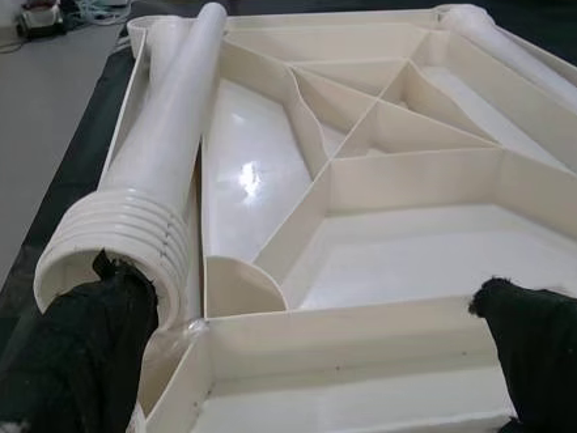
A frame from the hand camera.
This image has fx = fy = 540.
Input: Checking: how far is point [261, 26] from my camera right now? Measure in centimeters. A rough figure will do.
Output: Roughly 54 cm.
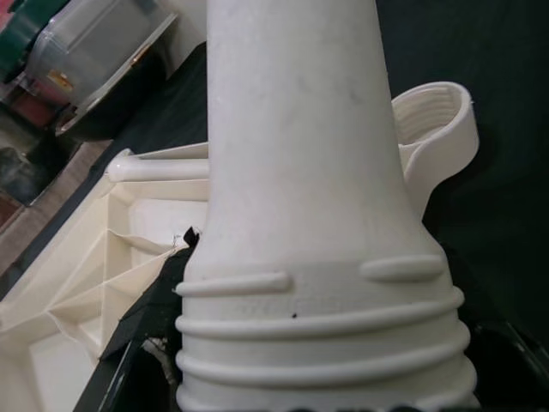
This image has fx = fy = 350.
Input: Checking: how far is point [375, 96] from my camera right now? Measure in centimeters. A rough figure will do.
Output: Roughly 6 cm.
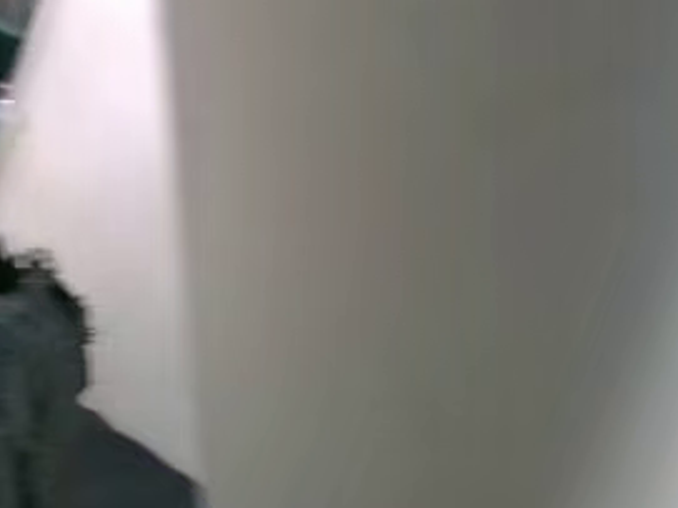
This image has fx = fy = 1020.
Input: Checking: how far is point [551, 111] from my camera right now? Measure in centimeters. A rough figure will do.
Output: Roughly 4 cm.
